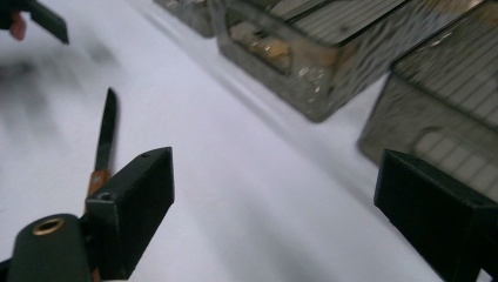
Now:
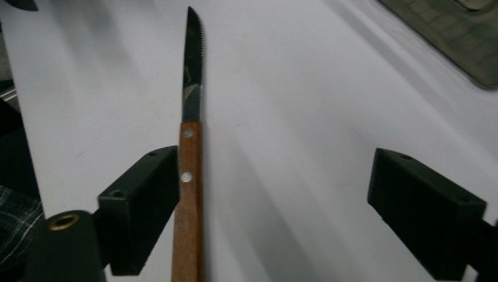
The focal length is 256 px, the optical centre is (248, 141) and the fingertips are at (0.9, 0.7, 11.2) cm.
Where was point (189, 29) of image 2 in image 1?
[107, 104]
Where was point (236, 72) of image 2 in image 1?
[141, 130]
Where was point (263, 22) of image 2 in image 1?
[165, 93]
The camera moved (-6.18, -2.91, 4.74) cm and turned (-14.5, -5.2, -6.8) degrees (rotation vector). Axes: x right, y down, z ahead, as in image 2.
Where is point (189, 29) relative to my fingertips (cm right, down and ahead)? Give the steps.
In image 1: (107, 104)
Lens distortion: small
Corrected for the turn = (107, 104) rotated by (14.5, 5.2, 6.8) degrees = (136, 21)
Shift in x = 136 - 189 = -53 px
Pixels from centre = 136 - 248 = -112 px
Depth = (focal length · move right - pixels from centre · move ahead) / shift = (256 · (-6.18) - (-112) · 4.74) / (-53) = (-1582.08 - (-530.88)) / (-53) = -1051.2 / (-53) = 19.8 cm
Right of the camera = (x - centre x) · depth / focal length = (189 - 248) · 19.8 / 256 = -4.6 cm
Down from the camera = (y - centre y) · depth / focal length = (29 - 141) · 19.8 / 256 = -8.7 cm
Offset = (right, down, depth) - fingertips = (-4.6, -8.7, 19.8) - (0.9, 0.7, 11.2) = (-5.5, -9.4, 8.6) cm
Between the fingers? no
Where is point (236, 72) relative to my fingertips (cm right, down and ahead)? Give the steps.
In image 1: (141, 130)
Lens distortion: small
Corrected for the turn = (141, 130) rotated by (14.5, 5.2, 6.8) degrees = (169, 53)
Shift in x = 169 - 236 = -67 px
Pixels from centre = 169 - 248 = -79 px
Depth = (focal length · move right - pixels from centre · move ahead) / shift = (256 · (-6.18) - (-79) · 4.74) / (-67) = (-1582.08 - (-374.46)) / (-67) = -1207.62 / (-67) = 18.0 cm
Right of the camera = (x - centre x) · depth / focal length = (236 - 248) · 18.0 / 256 = -0.8 cm
Down from the camera = (y - centre y) · depth / focal length = (72 - 141) · 18.0 / 256 = -4.9 cm
Offset = (right, down, depth) - fingertips = (-0.8, -4.9, 18.0) - (0.9, 0.7, 11.2) = (-1.7, -5.6, 6.8) cm
Between the fingers? no
